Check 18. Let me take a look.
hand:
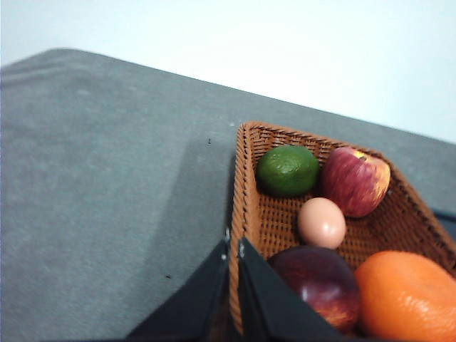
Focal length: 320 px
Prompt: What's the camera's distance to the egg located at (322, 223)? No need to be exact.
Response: around 29 cm

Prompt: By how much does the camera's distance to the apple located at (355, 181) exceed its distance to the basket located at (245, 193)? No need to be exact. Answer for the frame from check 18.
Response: around 7 cm

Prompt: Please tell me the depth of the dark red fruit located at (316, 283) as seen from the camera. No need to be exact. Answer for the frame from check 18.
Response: around 20 cm

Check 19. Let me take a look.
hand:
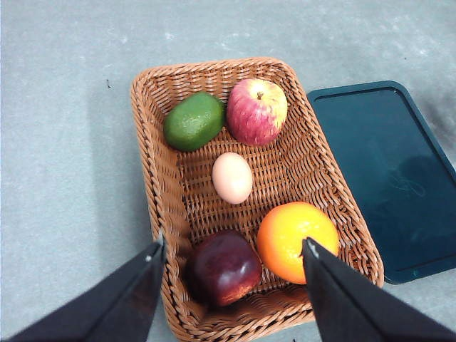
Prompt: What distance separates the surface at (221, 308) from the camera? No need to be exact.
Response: around 31 cm

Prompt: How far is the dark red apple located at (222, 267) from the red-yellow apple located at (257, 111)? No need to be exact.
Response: around 17 cm

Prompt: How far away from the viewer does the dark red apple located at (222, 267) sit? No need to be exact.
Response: around 28 cm

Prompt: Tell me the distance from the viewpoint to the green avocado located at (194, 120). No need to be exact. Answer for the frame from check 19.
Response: around 35 cm

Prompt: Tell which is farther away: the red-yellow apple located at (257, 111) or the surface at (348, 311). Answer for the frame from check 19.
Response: the red-yellow apple located at (257, 111)

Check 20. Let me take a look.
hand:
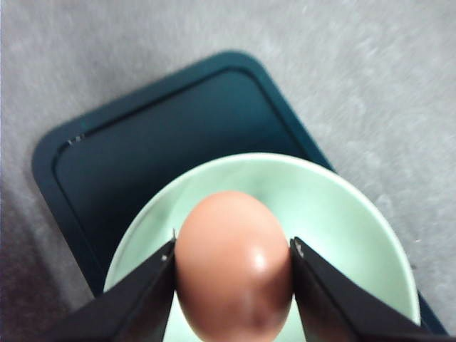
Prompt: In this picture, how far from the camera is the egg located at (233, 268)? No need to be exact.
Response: around 10 cm

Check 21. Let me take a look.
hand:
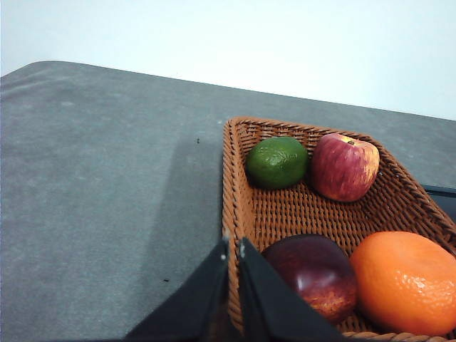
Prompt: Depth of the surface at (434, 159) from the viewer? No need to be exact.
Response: around 56 cm

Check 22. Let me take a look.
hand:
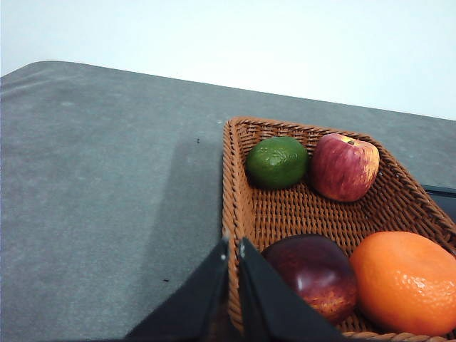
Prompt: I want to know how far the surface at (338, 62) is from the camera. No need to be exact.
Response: around 70 cm

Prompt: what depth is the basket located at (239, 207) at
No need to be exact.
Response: around 25 cm

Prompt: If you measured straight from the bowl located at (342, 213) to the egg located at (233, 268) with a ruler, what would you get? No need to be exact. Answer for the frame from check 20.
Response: around 9 cm

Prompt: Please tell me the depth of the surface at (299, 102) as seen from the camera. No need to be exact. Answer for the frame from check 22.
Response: around 71 cm

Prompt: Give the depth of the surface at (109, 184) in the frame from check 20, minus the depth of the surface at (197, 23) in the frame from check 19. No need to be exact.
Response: -32 cm

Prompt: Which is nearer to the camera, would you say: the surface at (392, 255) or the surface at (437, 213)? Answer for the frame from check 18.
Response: the surface at (392, 255)

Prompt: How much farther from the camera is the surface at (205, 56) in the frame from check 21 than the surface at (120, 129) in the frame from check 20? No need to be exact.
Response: 47 cm

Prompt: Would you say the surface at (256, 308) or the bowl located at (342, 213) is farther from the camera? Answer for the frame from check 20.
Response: the bowl located at (342, 213)

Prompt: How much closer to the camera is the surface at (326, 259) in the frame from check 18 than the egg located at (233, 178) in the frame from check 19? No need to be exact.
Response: 13 cm

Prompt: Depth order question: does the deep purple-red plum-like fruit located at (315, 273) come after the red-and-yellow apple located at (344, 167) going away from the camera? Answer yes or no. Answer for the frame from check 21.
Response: no

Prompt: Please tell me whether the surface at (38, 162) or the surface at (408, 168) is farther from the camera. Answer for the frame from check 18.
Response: the surface at (408, 168)

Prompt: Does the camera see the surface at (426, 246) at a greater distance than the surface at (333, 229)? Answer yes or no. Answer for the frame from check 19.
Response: yes

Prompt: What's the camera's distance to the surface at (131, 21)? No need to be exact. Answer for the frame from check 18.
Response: around 66 cm

